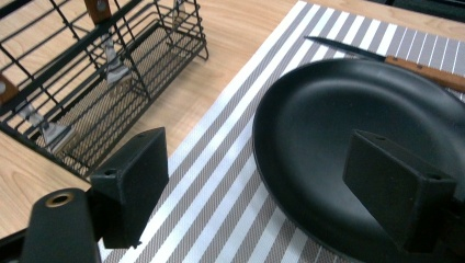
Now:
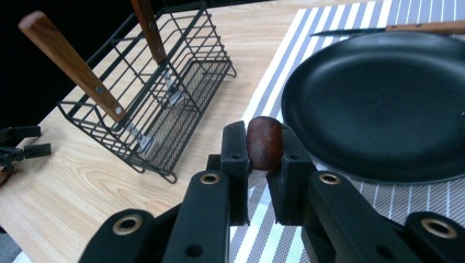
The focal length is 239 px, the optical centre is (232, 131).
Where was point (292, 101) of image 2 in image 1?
[268, 116]
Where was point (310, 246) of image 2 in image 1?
on the gripper
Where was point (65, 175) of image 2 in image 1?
out of view
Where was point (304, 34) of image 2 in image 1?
[297, 33]
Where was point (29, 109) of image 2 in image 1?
out of view
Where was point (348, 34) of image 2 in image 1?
[345, 50]
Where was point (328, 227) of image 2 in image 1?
on the gripper
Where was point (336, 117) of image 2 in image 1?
[312, 152]
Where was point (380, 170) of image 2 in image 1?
[348, 237]
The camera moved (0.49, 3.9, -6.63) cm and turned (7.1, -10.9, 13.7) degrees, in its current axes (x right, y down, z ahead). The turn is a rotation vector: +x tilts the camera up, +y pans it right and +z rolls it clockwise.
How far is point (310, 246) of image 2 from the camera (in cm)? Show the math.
In image 1: it moves with the camera, so can't triangulate
Estimated depth ≈ 7.2 cm
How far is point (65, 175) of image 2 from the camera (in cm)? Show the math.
In image 1: out of view, so can't triangulate
Estimated depth ≈ 40.4 cm
